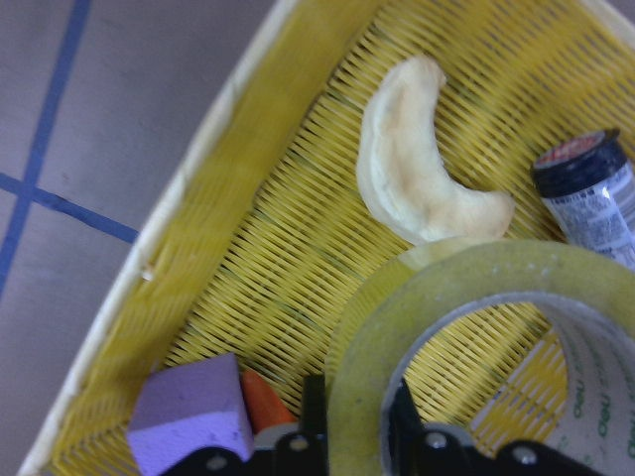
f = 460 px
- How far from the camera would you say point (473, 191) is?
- About 26.8 cm from the camera.
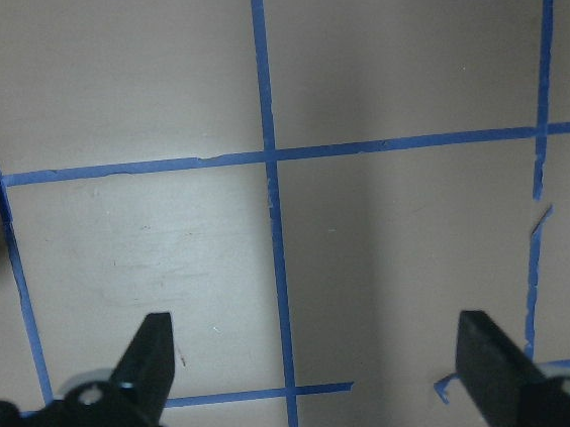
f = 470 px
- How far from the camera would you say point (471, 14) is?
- About 38.6 cm from the camera.
